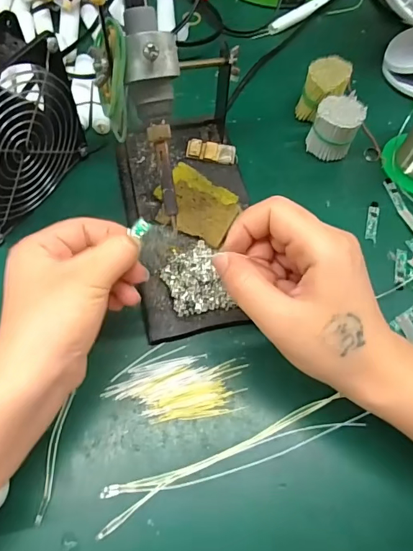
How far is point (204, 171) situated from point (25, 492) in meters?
0.27

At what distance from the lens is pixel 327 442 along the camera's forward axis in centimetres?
28.5

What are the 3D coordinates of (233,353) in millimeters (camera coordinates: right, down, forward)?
(19, 55, 308)

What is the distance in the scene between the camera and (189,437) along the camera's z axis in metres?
0.28

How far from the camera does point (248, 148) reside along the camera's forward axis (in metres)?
0.39

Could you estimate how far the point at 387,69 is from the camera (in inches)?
16.98

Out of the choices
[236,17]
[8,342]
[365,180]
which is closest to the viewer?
[8,342]

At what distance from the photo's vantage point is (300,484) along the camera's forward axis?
0.27 m

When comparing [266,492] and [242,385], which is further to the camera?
[242,385]

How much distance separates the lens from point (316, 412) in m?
0.29

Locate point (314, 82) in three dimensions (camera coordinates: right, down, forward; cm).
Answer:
(9.3, -16.7, 37.0)

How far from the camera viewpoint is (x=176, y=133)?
0.38 metres

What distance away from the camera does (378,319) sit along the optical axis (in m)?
0.24

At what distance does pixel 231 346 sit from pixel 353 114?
21.0 centimetres

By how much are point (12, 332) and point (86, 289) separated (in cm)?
4.4

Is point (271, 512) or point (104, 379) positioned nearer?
point (271, 512)

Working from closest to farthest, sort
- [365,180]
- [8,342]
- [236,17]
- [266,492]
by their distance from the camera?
[8,342] < [266,492] < [365,180] < [236,17]

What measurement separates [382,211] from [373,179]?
3.5 cm

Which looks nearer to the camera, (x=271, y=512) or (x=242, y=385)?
(x=271, y=512)

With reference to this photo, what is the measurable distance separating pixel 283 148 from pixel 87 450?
0.29 metres

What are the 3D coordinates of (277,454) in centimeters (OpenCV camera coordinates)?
(4.5, 11.5, 28.0)

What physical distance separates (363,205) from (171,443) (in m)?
0.25

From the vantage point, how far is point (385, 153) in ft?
1.29
